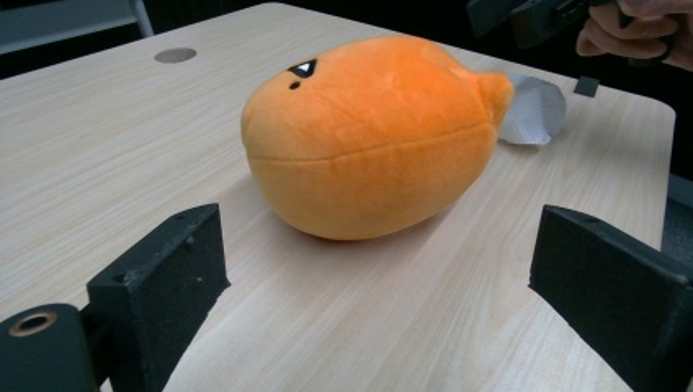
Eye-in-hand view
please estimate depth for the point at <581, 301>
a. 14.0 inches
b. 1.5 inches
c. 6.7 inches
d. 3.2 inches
d.
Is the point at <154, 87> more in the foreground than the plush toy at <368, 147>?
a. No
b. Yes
a.
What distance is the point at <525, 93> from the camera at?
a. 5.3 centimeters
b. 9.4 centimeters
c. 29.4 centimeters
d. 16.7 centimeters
c.
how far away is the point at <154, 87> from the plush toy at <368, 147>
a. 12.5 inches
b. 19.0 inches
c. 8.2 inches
a.
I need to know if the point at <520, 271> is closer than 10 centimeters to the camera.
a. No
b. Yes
a.
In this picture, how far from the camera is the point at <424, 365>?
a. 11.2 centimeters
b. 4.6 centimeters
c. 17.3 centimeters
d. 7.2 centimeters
c.
